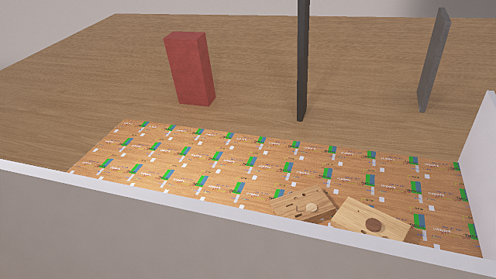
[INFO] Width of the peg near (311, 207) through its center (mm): 38
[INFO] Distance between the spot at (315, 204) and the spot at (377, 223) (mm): 207
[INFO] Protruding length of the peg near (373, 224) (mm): 9
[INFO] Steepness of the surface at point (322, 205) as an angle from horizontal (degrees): 0
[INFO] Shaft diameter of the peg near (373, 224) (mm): 49
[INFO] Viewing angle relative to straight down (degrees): 53
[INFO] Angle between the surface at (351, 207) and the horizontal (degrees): 0
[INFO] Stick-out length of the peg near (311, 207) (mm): 7
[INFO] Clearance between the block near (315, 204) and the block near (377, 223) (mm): 10
